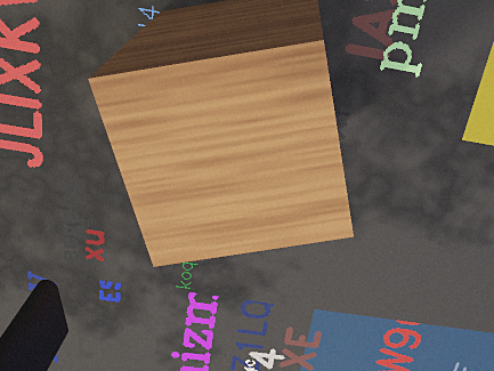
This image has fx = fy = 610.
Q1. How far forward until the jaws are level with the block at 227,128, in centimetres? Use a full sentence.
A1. The along-axis distance from the fingertips to the block at 227,128 works out to 3.7 centimetres.

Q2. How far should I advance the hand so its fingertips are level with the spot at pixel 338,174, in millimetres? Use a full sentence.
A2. In the gripper's forward direction, the gap from the tips to the spot at pixel 338,174 measures 38 millimetres.

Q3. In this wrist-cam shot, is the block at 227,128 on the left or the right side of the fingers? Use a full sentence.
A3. Relative to my fingers, the block at 227,128 is on my left.

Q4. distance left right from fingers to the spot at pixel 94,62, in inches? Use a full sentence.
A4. Compared with the fingertips, the spot at pixel 94,62 sits off to the side by 3.2 inches to the left.

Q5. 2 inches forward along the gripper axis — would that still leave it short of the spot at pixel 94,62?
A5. yes

